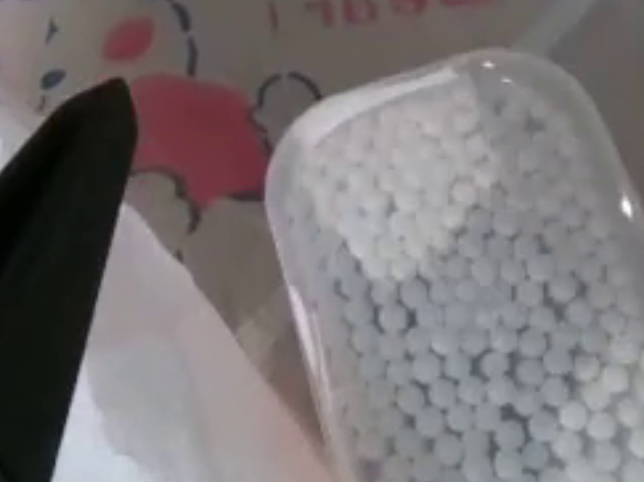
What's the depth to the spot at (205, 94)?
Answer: 0.244 m.
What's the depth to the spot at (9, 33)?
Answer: 0.219 m.
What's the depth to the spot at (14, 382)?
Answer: 0.086 m.
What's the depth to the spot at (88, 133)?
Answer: 0.106 m.
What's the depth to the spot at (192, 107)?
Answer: 0.243 m.
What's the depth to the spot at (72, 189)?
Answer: 0.098 m.
